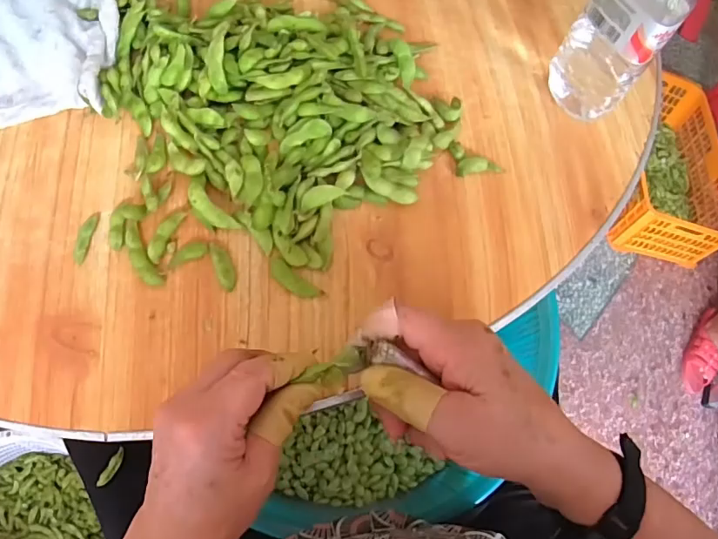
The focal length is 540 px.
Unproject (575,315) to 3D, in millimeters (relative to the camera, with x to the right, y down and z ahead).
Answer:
(518, 88, 1192)

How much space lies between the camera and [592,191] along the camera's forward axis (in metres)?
0.411

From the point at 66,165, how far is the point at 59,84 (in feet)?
0.290

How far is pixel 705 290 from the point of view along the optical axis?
1.264 m

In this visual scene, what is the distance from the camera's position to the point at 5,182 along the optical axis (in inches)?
14.99

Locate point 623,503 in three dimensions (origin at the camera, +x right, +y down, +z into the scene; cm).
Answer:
(14.9, 11.2, 24.1)

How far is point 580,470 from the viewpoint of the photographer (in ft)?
0.781

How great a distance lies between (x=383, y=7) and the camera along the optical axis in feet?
1.516

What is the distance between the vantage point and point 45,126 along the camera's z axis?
40.2cm

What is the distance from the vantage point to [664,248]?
48.74 inches

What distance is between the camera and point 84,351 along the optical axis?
339 millimetres

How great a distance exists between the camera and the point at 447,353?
0.844 feet

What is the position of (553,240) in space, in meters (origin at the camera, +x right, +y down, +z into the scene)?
(0.151, -0.025, 0.394)
